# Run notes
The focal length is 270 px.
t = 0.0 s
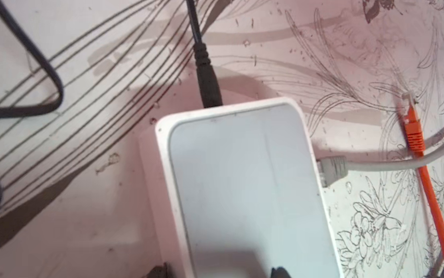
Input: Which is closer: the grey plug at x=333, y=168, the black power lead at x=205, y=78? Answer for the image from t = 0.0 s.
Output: The black power lead.
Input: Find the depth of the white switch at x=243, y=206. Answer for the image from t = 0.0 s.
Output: 95 mm.
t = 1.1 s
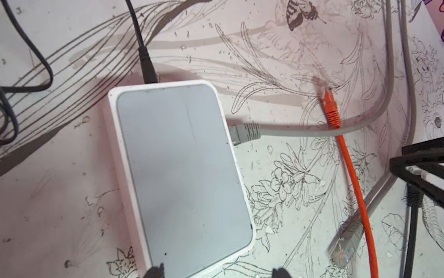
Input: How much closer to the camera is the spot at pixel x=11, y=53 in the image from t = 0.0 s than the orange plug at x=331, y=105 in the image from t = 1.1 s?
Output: 177 mm.
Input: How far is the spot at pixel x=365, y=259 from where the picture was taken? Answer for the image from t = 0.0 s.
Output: 164 mm.
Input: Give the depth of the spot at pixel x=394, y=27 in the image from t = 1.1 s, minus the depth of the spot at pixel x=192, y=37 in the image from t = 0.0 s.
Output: 280 mm.
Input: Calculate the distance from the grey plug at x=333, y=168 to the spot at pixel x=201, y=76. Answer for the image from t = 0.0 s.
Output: 89 mm.
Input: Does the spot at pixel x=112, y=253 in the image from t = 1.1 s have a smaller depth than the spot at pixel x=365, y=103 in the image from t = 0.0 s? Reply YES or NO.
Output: YES.
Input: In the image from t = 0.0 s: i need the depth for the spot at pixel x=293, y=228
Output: 104 mm.
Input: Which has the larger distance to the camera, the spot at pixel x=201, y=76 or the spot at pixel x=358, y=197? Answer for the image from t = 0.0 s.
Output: The spot at pixel x=358, y=197.
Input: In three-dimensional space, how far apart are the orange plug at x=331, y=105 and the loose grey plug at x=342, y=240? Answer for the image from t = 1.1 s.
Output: 115 mm.
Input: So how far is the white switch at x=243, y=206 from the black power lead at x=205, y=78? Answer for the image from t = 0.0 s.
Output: 49 mm.
